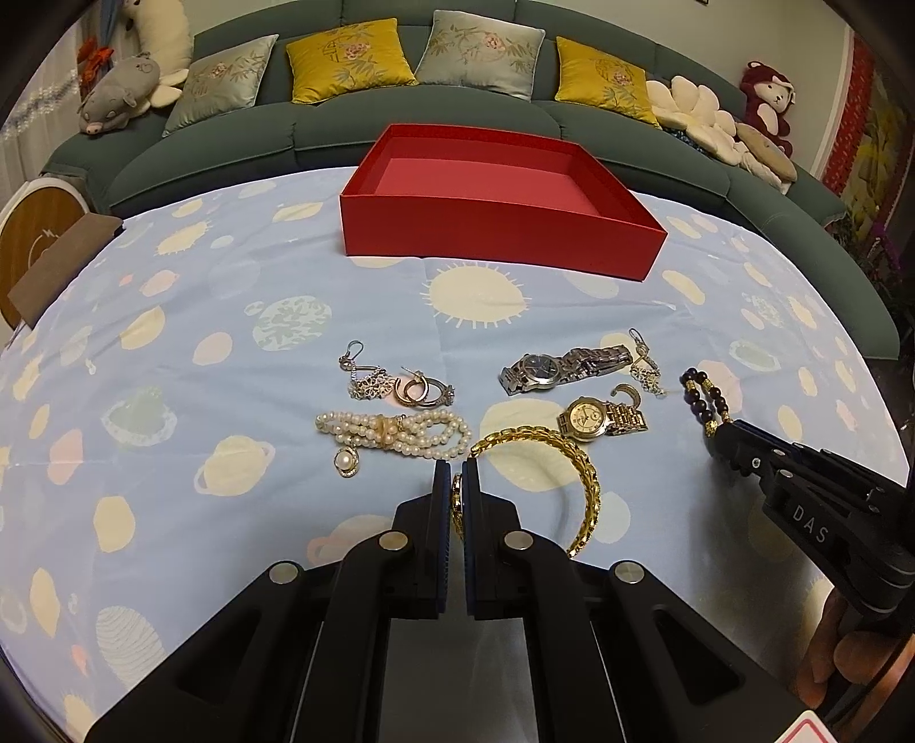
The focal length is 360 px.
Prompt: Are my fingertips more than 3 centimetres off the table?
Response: No.

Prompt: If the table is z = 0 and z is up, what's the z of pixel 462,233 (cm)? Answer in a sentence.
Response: Relative to the table, the height of pixel 462,233 is 2.2 centimetres.

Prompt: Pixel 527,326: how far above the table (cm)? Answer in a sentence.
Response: Pixel 527,326 is 0.0 centimetres above the table.

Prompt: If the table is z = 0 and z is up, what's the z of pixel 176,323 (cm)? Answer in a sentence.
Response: Measured up from the table, pixel 176,323 is at 0.0 centimetres.

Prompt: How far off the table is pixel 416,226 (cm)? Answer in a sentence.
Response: Relative to the table, the height of pixel 416,226 is 2.6 centimetres.

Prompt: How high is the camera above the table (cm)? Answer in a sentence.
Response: The camera is 14.5 centimetres above the table.

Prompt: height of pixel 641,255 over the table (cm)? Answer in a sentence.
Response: Pixel 641,255 is 2.5 centimetres above the table.

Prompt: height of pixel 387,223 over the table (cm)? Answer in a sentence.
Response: Pixel 387,223 is 2.9 centimetres above the table.

